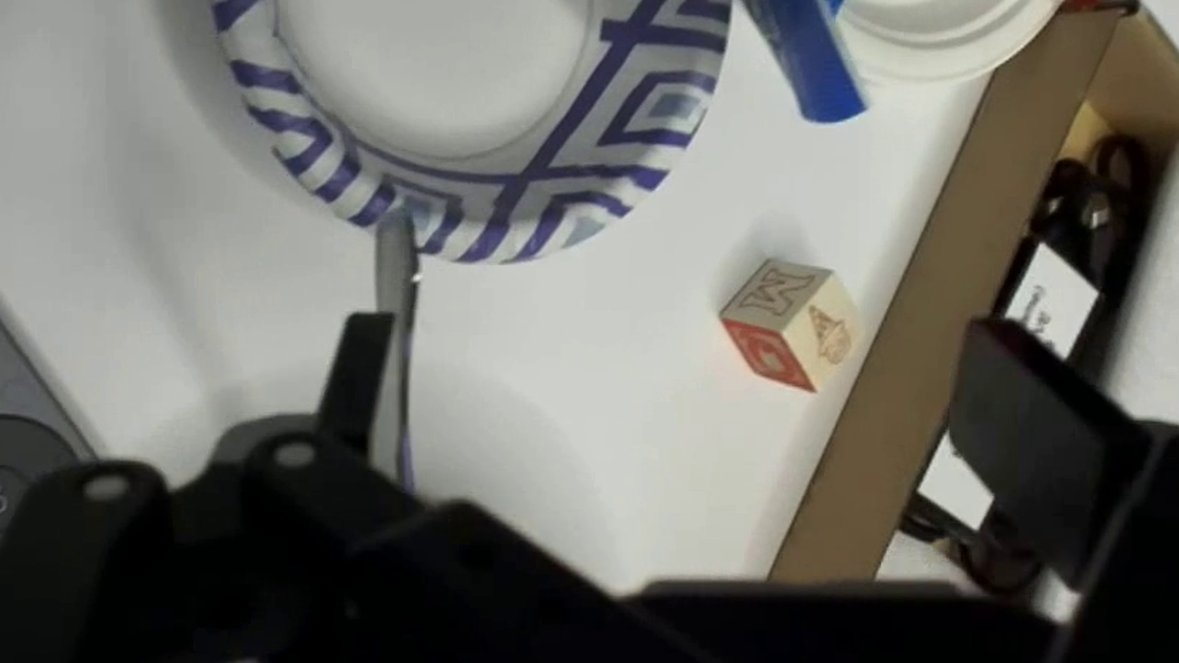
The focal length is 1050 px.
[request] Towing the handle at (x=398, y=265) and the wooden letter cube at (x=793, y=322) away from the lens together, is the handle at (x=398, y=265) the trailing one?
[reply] yes
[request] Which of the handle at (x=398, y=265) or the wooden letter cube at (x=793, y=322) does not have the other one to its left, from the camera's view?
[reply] the handle
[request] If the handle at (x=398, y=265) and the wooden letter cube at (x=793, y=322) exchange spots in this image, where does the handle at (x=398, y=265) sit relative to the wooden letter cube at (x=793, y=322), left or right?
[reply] right
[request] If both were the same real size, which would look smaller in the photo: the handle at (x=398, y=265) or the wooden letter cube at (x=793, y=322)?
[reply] the wooden letter cube
